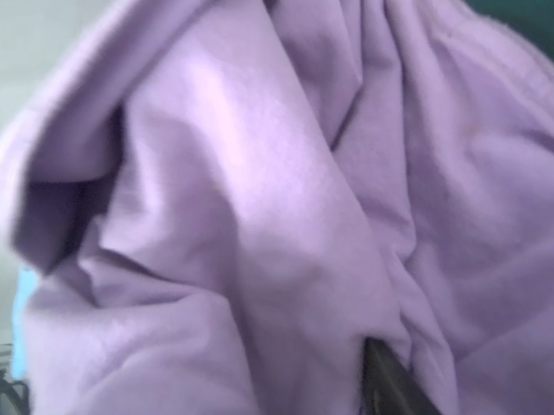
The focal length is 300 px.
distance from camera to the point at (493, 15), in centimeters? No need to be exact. 10 centimeters
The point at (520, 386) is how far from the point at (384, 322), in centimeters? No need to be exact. 5 centimeters
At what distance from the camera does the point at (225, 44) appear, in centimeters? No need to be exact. 7 centimeters
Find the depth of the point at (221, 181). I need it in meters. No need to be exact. 0.08 meters
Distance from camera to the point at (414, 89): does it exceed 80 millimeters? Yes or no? Yes
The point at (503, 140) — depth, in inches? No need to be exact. 4 inches
